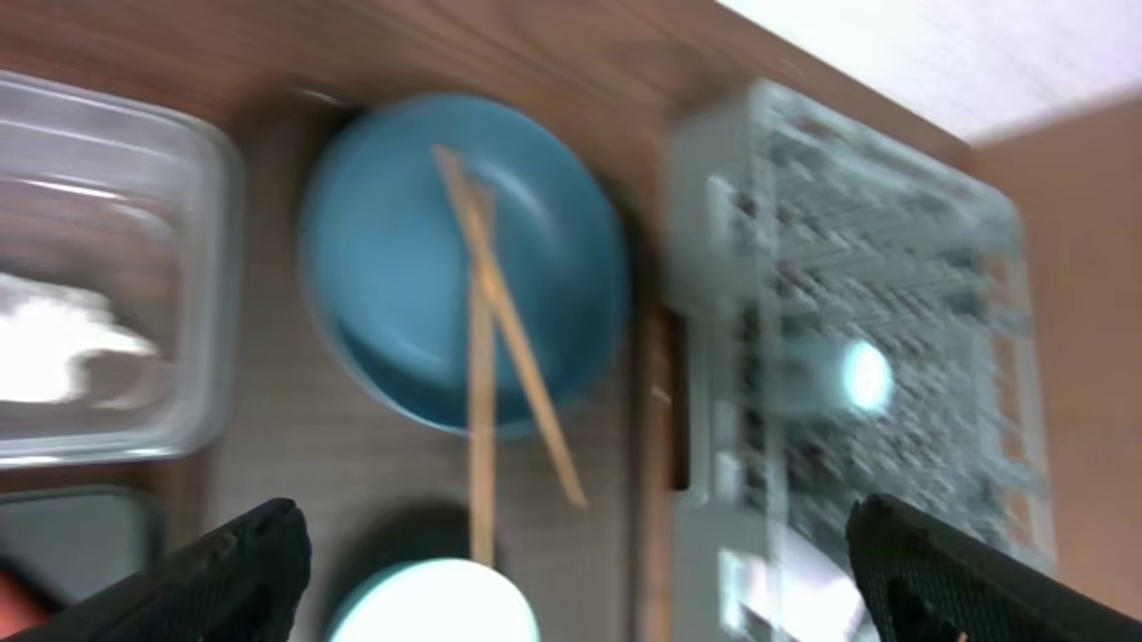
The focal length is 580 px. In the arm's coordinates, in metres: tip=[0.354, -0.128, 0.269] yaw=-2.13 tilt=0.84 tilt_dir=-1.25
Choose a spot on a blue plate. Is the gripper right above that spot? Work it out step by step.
Blue plate: at (382, 241)
Going straight down, the gripper lands at: (283, 441)
Error right in the picture ≈ 0.045 m
Error up in the picture ≈ 0.120 m
Picture right, in the arm's axes = (cos(yaw), sin(yaw)) = (cos(-2.13), sin(-2.13)) = (-0.531, -0.848)
Picture up, in the arm's axes = (-sin(yaw), cos(yaw)) = (0.848, -0.531)
Move = error right × picture right + error up × picture up = 0.045 × (-0.531, -0.848) + 0.120 × (0.848, -0.531) = (0.078, -0.102) m
Goal = tip + move = (0.354, -0.128) + (0.078, -0.102) = (0.432, -0.230) m
Length of the move = √(0.078² + (-0.102)²) = 0.128 m
Lined up (within 0.02 m)? 0.128 ≥ 0.02, so no
